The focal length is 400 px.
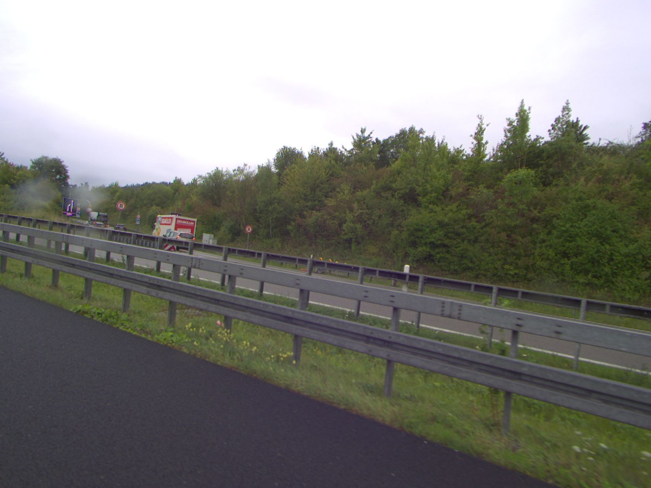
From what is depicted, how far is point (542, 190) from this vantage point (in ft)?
97.6

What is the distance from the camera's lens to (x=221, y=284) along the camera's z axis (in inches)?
413

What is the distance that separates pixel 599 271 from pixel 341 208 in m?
21.1

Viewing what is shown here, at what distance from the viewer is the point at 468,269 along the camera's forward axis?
27657 mm

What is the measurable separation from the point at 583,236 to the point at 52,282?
25.5 m

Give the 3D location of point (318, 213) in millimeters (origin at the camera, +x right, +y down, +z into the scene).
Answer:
(-672, -2902, 39469)

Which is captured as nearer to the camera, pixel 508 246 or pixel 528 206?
pixel 508 246

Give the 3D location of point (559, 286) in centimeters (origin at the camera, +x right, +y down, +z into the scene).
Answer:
(1393, 242, 2371)

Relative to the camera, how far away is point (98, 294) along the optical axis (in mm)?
9063

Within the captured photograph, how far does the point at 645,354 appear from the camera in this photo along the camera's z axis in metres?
3.37

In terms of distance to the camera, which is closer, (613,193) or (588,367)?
(588,367)

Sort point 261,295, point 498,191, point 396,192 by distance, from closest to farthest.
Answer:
1. point 261,295
2. point 498,191
3. point 396,192

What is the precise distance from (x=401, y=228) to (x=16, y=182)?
56401 mm

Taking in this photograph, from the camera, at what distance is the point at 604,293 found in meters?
22.2

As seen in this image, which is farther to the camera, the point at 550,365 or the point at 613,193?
the point at 613,193

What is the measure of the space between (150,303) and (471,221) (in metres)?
25.1

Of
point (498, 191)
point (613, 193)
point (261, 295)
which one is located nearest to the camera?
point (261, 295)

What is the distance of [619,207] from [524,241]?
519 centimetres

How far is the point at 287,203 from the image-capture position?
140 ft

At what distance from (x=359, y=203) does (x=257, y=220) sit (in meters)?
17.4

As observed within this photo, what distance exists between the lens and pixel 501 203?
2765 cm

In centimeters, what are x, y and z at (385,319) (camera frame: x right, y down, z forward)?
(129, 157, 857)

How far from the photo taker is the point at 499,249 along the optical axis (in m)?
26.1
